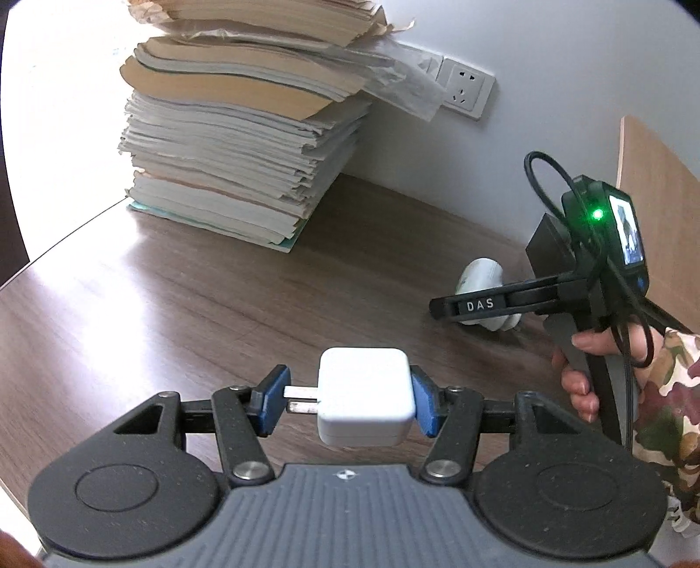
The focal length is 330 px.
The depth of the white charger cube is 13.0 centimeters.
In reality, the white charger cube is 3.9 centimeters wide.
